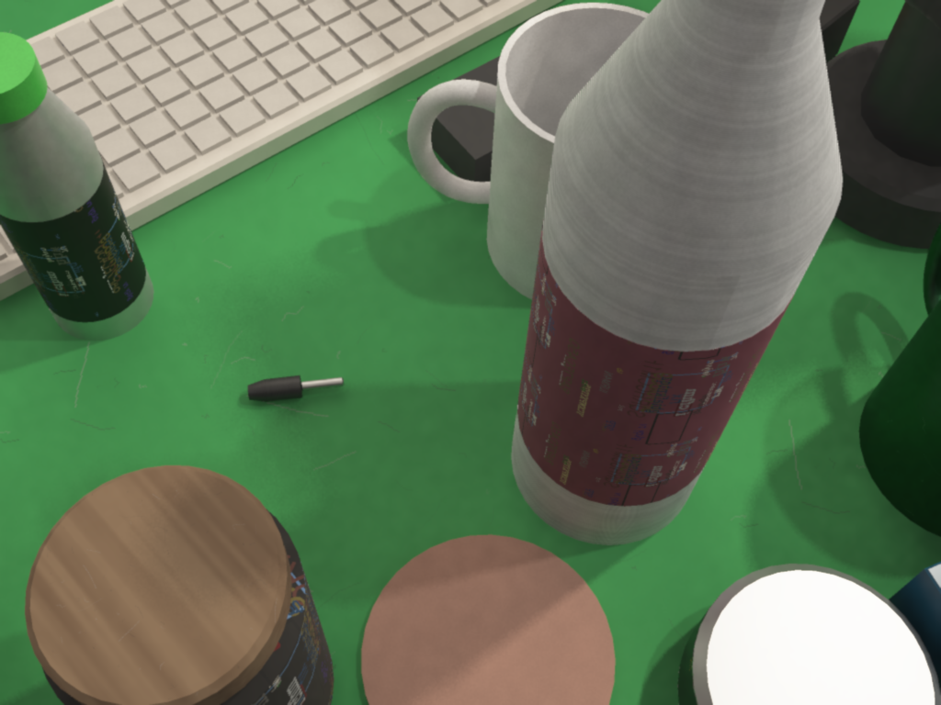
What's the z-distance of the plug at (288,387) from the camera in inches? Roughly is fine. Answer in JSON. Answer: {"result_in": 17}
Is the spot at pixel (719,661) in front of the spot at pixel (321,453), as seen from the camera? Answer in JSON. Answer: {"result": true}
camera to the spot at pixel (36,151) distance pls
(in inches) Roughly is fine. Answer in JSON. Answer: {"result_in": 15}
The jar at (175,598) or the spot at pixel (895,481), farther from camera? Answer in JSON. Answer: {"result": "spot at pixel (895,481)"}
